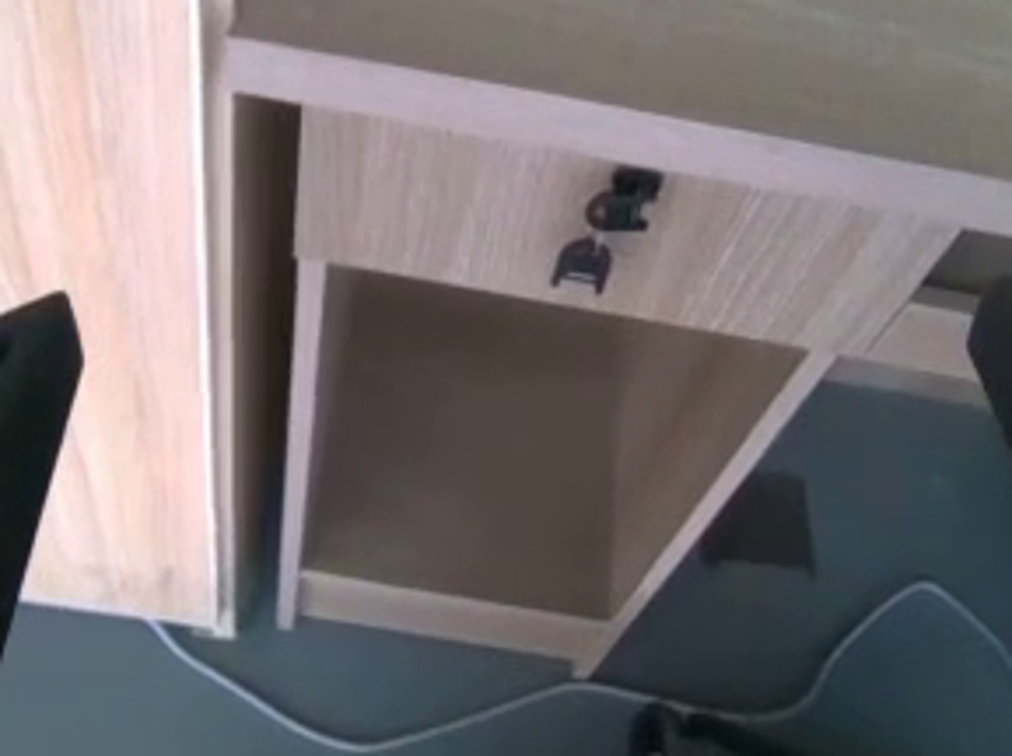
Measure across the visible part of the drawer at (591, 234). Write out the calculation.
True span ≈ 28.5 cm
Endpoints: (304, 181), (910, 293)
Span in the image = √((910 - 304)² + (293 - 181)²) = 616 px
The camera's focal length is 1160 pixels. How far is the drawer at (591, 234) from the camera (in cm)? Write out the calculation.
Distance from the camera = focal length · true span / span in the image = 1160 · 28.5 / 616 = 53.7 cm
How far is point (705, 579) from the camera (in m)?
1.107
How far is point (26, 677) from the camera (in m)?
1.002
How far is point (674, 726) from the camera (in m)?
1.031
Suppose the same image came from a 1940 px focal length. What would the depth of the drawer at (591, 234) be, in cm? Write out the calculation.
Distance from the camera = focal length · true span / span in the image = 1940 · 28.5 / 616 = 89.8 cm
